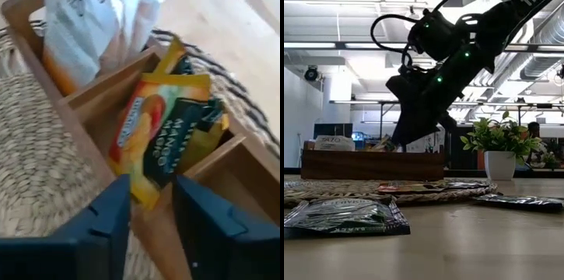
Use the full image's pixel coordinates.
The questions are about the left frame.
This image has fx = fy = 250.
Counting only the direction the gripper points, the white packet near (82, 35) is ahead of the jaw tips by 7.2 centimetres.
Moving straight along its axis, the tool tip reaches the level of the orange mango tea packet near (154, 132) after 2.9 centimetres.
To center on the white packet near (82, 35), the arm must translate left.
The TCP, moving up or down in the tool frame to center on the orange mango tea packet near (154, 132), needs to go 1.4 centimetres up.
